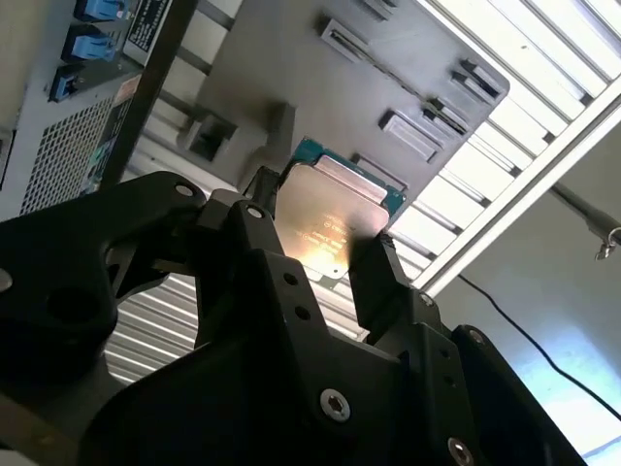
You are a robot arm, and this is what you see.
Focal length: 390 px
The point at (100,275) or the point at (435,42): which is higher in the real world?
The point at (100,275).

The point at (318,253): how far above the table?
22.0 centimetres.

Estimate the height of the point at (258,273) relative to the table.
26.6 centimetres.

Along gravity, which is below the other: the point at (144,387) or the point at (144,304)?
The point at (144,304).

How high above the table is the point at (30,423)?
30.2 centimetres.

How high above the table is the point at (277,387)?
29.3 centimetres.

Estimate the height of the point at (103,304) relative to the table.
28.5 centimetres.

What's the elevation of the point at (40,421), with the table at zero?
30.2 centimetres.

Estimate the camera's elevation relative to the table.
33.4 centimetres.

